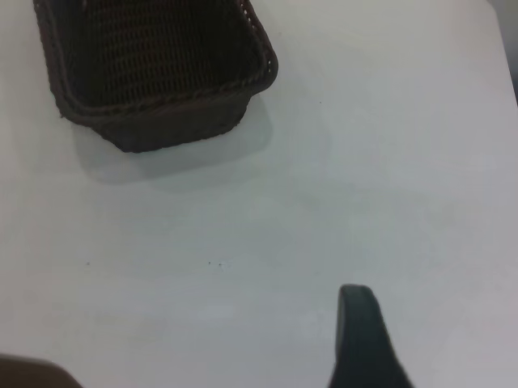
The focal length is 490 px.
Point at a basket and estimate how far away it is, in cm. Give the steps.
Pixel: (163, 121)
Endpoints: (48, 76), (276, 76)
Span in the image = 276 - 48 = 228 px
Actual span: about 18.6 cm
Depth = focal length * actual span / span in the image = 490 * 18.6 / 228 = 40.0 cm
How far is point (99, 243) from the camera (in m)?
0.452
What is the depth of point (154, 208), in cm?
47.6
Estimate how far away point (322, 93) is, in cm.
57.3
